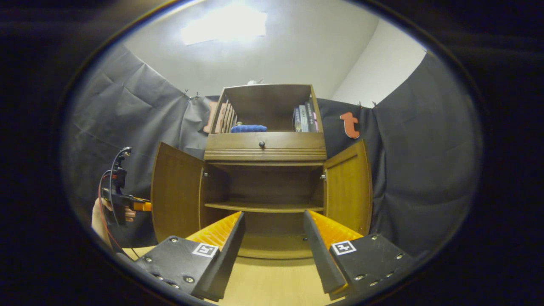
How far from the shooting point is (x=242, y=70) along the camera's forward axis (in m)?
1.885

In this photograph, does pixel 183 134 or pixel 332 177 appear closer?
pixel 332 177

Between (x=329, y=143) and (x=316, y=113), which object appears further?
(x=329, y=143)

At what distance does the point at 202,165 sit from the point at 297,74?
2385 mm

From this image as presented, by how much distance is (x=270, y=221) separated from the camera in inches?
32.39

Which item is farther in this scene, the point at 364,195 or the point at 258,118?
the point at 258,118

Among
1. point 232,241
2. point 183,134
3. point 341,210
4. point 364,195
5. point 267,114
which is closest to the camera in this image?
point 232,241

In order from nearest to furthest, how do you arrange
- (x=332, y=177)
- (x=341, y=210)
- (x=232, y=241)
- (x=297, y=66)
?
(x=232, y=241), (x=341, y=210), (x=332, y=177), (x=297, y=66)

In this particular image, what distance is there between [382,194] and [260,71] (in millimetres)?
2587

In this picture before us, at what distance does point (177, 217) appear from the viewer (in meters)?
0.339

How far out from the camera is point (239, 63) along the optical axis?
5.698ft

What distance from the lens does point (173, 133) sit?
2.526 ft

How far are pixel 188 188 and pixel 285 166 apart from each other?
0.413 meters

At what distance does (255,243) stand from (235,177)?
0.516 meters

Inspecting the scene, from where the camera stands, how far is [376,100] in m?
1.178

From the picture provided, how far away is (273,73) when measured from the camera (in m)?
2.004

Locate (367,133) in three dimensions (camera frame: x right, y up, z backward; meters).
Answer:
(0.878, 0.242, -1.025)

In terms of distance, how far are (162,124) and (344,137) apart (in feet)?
4.544

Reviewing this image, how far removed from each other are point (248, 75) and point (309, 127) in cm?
203.9

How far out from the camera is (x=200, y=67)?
166.1cm

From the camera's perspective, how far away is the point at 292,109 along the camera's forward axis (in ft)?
3.337

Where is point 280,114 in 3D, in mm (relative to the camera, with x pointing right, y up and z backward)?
(66, 397, -1078)

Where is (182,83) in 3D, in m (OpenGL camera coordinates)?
(-1.762, 1.632, -1.874)
